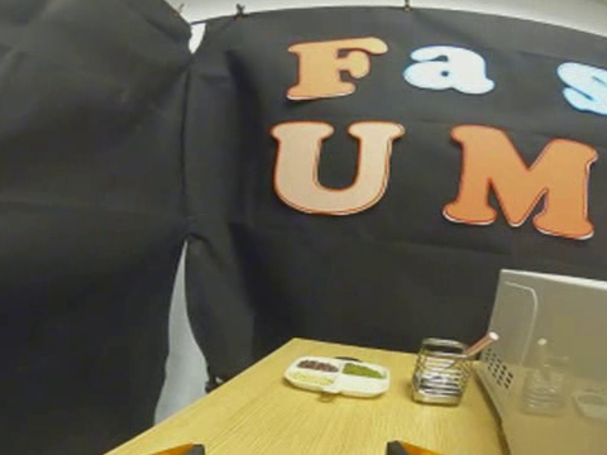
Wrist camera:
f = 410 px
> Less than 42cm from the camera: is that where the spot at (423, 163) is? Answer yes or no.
No
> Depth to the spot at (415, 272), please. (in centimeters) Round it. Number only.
89
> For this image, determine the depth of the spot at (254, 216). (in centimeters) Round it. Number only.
108
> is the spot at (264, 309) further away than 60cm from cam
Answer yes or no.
Yes
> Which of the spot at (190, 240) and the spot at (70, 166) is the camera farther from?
spot at (190, 240)
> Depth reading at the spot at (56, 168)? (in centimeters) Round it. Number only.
73
